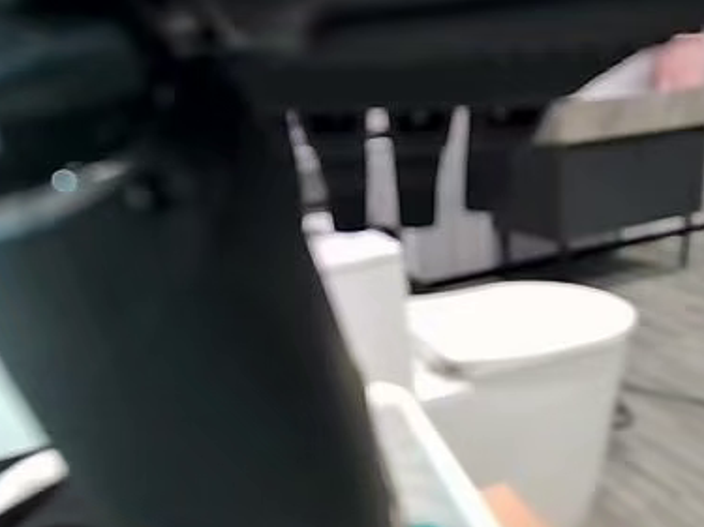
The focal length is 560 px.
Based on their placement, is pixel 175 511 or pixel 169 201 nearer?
pixel 169 201

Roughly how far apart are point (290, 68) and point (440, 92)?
18 millimetres

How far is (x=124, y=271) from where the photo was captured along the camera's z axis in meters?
0.07

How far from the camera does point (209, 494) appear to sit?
0.09 m

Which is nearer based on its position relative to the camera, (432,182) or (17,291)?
(17,291)

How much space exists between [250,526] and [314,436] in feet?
0.06

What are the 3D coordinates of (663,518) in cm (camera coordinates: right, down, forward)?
(52.3, 42.9, 91.8)

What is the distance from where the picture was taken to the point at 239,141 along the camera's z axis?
67 mm

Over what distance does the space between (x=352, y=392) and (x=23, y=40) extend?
0.07m

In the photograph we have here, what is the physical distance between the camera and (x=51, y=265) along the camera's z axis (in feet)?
0.22

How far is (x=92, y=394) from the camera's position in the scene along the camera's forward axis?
0.232 ft

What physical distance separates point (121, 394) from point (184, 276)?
17mm

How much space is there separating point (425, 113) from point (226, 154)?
0.102 ft

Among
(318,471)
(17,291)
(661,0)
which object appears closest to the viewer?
(661,0)

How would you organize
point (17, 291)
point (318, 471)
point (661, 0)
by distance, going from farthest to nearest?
1. point (318, 471)
2. point (17, 291)
3. point (661, 0)

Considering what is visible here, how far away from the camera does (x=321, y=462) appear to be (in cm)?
9.3

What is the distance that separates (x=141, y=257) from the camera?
0.214 ft

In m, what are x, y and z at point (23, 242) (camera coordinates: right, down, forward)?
(-0.035, -0.002, 0.066)

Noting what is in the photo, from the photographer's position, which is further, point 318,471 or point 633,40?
point 318,471

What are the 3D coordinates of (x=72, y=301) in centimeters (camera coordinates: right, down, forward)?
(-3.0, 0.4, 6.6)

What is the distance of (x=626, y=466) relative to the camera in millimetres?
1028

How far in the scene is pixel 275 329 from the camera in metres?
0.08

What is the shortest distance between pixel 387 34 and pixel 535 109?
0.138ft
